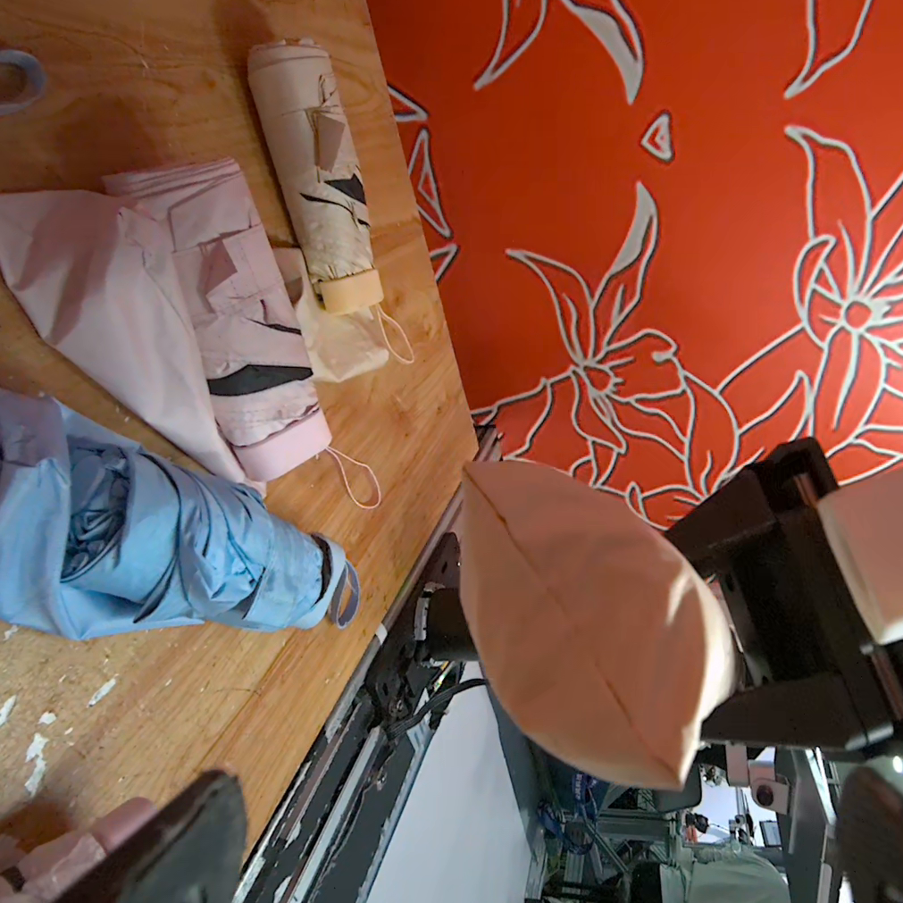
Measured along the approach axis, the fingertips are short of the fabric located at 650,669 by 0.026m.
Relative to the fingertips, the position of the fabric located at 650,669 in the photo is higher.
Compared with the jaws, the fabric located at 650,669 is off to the right.
